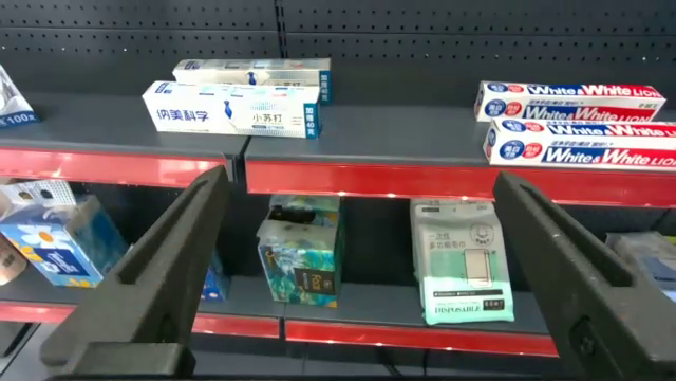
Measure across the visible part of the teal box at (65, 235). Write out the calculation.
Physical span: about 17.8 cm
Endpoints: (35, 265), (99, 203)
Span in pixels = sqrt((99 - 35)^2 + (265 - 203)^2) = 89 px
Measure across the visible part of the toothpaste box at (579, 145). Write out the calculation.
Physical span: about 5.0 cm
Endpoints: (579, 166), (580, 122)
Span in pixels = sqrt((580 - 579)^2 + (166 - 122)^2) = 44 px
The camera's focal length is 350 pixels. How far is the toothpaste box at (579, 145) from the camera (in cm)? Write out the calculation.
Distance = focal length * physical span / span in pixels = 350 * 5.0 / 44 = 39.8 cm
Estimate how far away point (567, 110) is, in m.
0.449
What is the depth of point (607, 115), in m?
0.448
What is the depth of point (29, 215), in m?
0.630
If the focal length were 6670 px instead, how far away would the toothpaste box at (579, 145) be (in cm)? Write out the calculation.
Distance = focal length * physical span / span in pixels = 6670 * 5.0 / 44 = 758.0 cm
